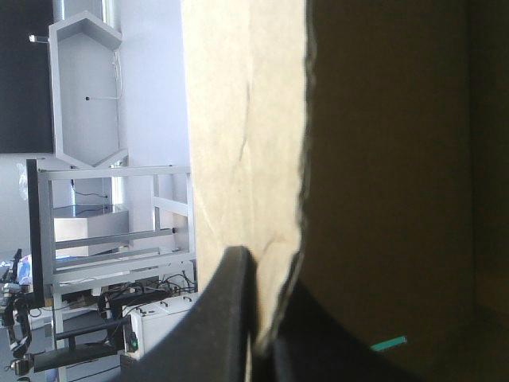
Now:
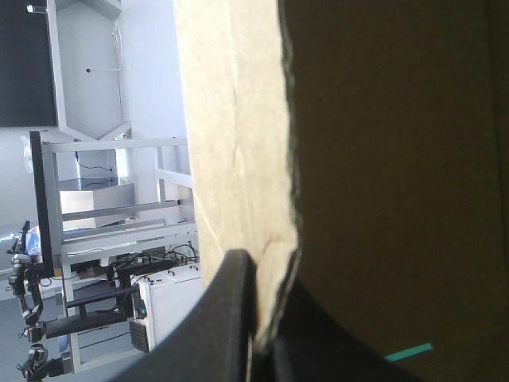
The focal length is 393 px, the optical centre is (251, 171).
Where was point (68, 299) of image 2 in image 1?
[58, 331]
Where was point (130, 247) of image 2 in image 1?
[123, 276]
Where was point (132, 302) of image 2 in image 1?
[123, 334]
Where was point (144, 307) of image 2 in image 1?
[135, 340]
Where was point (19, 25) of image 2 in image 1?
[20, 55]
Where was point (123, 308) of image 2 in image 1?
[114, 340]
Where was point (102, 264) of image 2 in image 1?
[93, 294]
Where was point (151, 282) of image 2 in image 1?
[143, 314]
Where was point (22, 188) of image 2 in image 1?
[16, 215]
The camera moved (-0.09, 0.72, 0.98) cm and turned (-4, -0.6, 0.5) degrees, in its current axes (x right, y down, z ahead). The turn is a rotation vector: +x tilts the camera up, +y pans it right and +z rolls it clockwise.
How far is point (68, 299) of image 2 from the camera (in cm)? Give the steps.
Same point in image 1: (58, 331)
Lens distortion: small
Corrected for the turn = (58, 331) rotated by (4, 0.6, -0.5) degrees = (69, 301)
Shift in y = 301 - 299 = 2 px, too small to triangulate
Depth by eye ≈ 300.1 cm
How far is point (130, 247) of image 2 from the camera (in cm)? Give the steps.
Same point in image 1: (123, 276)
Lens distortion: small
Corrected for the turn = (123, 276) rotated by (4, 0.6, -0.5) degrees = (130, 248)
Shift in y = 248 - 247 = 1 px, too small to triangulate
Depth by eye ≈ 336.0 cm
